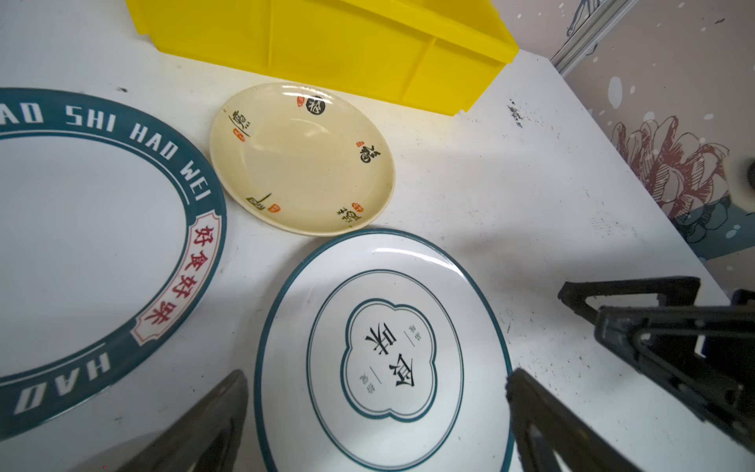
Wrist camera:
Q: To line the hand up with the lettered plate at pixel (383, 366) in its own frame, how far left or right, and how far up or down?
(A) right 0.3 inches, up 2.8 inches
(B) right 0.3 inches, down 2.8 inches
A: (B) right 0.3 inches, down 2.8 inches
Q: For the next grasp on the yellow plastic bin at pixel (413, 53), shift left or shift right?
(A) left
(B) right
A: (B) right
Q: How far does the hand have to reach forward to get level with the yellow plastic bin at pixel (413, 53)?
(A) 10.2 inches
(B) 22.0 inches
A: (A) 10.2 inches
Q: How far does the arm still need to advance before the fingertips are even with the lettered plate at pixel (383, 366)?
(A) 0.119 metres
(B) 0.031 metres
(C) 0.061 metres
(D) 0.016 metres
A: (C) 0.061 metres
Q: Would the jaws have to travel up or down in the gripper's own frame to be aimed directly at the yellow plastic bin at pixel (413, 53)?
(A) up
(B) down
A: (A) up
